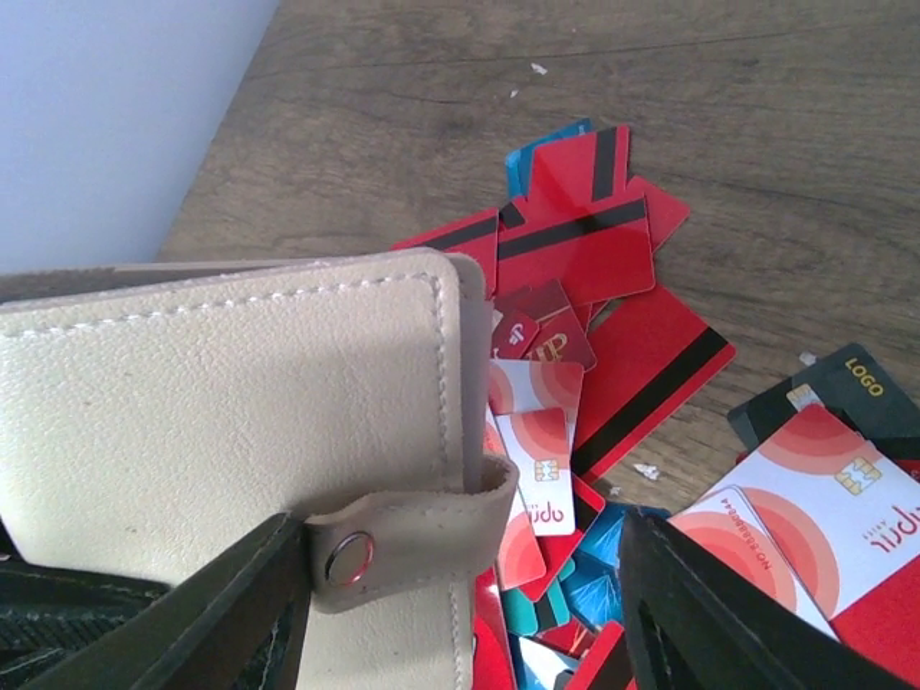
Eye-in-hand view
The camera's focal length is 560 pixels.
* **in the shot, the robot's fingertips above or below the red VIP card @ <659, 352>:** below
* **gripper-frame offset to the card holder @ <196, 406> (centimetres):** left 3.9; up 3.0; back 0.3
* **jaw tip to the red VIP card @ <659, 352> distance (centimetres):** 17.6
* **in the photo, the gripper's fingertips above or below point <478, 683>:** above
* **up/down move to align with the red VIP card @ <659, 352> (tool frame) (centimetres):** down 3.5
